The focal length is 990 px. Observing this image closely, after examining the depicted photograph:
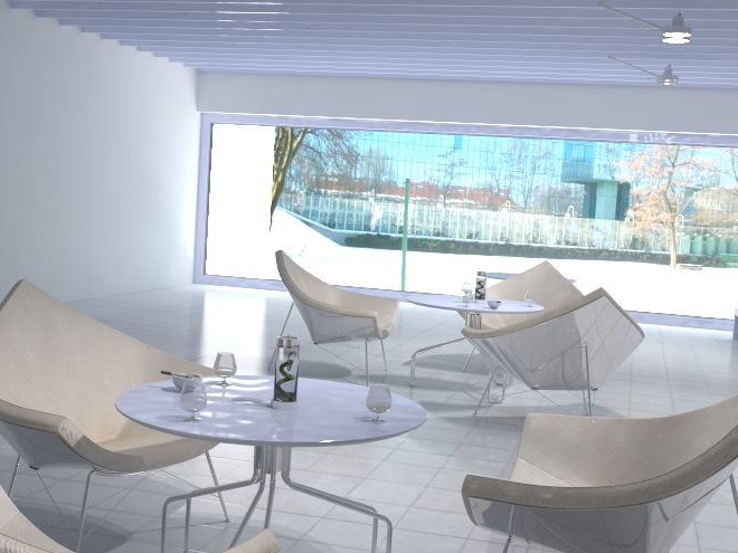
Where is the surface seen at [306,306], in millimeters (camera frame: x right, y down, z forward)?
(-362, 176, 5791)

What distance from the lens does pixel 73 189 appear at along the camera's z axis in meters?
9.11

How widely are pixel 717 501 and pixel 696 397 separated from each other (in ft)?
7.87

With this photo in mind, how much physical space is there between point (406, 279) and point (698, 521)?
9.20 meters

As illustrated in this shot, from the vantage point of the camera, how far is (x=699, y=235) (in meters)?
11.8

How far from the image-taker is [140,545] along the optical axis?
119 inches

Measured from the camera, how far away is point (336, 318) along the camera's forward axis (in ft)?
18.9

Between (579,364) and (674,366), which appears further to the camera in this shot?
(674,366)

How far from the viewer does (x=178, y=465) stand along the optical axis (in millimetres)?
3941

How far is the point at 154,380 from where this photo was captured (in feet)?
11.3

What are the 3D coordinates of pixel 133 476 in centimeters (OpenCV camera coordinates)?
(-89, 76, 375)

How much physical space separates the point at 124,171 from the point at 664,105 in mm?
5516

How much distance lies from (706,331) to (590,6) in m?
4.67

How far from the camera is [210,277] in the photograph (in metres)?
11.7

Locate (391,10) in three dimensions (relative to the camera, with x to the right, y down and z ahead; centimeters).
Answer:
(17, -193, 720)

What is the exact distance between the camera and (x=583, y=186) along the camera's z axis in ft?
39.7

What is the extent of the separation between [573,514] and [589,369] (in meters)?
2.77

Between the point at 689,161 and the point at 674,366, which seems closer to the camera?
the point at 674,366

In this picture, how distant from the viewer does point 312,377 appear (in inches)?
239

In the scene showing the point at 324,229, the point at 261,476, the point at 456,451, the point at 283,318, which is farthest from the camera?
the point at 324,229

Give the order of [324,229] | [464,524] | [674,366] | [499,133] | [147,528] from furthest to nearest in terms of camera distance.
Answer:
1. [324,229]
2. [499,133]
3. [674,366]
4. [464,524]
5. [147,528]

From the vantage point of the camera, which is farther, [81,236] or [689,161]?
[689,161]

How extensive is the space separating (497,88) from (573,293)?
14.1 ft
